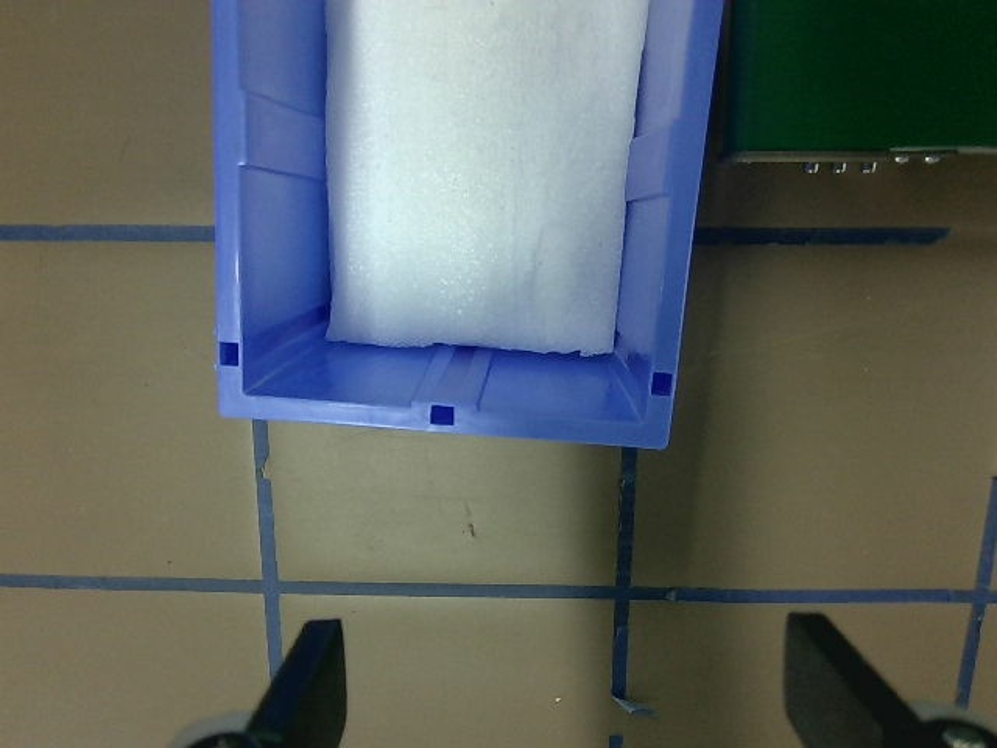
> If the end effector wanted to touch the foam at [479, 116], how should it shift along each of its own axes?
27 millimeters left, 169 millimeters up, 242 millimeters forward
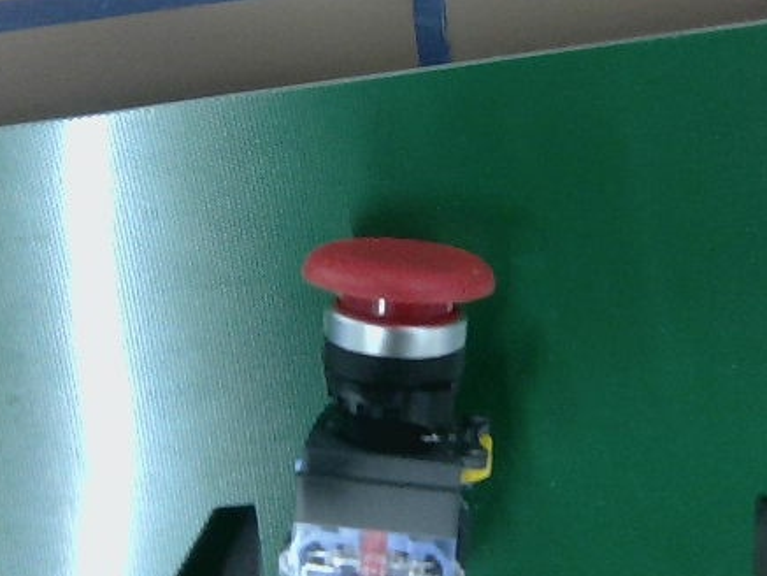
> If the end effector wanted to touch the red button at [388, 280], how should it shift along each of its own axes?
22 millimeters left, 46 millimeters up, 6 millimeters forward
